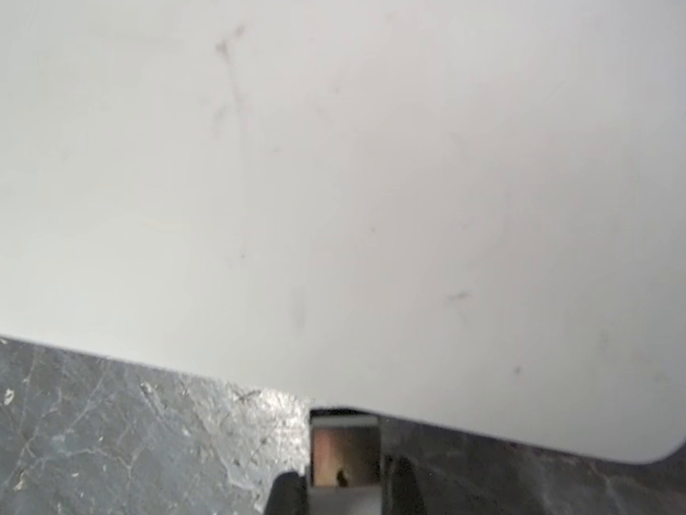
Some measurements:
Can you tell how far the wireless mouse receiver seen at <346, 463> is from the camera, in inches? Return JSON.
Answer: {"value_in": 4.0}
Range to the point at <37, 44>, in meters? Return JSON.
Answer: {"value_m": 0.079}
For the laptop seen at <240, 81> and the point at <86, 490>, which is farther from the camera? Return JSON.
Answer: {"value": "point at <86, 490>"}
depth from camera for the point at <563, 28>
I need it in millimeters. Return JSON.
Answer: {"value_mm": 83}
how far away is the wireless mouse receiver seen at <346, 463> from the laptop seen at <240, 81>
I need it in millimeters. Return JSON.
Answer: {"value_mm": 66}
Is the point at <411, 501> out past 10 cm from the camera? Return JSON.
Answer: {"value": false}
